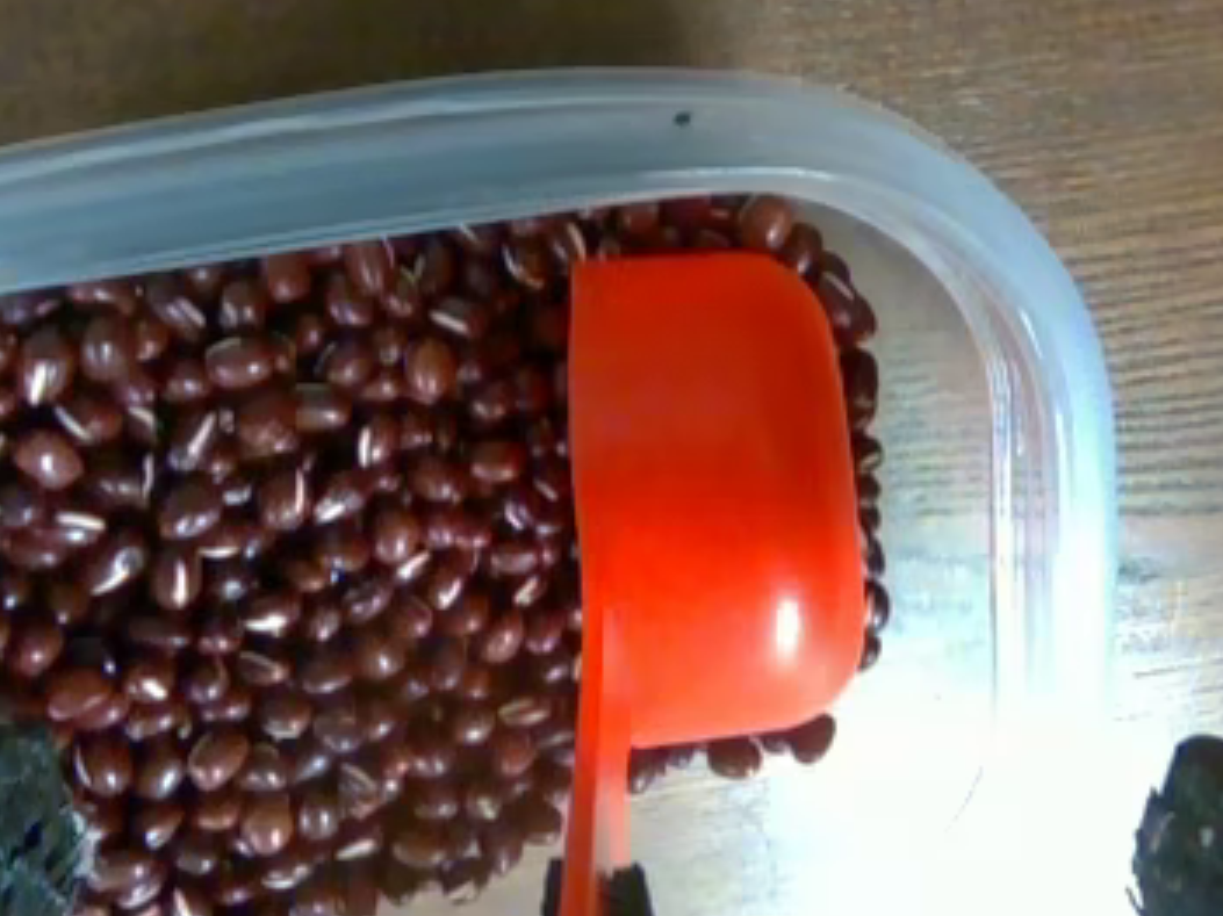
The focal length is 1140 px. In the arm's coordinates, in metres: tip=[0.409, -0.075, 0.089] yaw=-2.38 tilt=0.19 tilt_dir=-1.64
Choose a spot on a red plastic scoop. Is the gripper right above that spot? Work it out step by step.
Red plastic scoop: pixel (712, 461)
Where the gripper would land: (563, 526)
Error right in the picture ≈ 0.015 m
Error up in the picture ≈ 0.016 m
Picture right, in the arm's axes = (cos(yaw), sin(yaw)) = (cos(-2.38), sin(-2.38)) = (-0.724, -0.690)
Picture up, in the arm's axes = (-sin(yaw), cos(yaw)) = (0.690, -0.724)
Move = error right × picture right + error up × picture up = 0.015 × (-0.724, -0.690) + 0.016 × (0.690, -0.724) = (0.000, -0.022) m
New position = tip + move = (0.409, -0.075) + (0.000, -0.022) = (0.409, -0.097) m
Length of the move = √(0.000² + (-0.022)²) = 0.022 m
Lined up (within 0.02 m)? 0.022 ≥ 0.02, so no
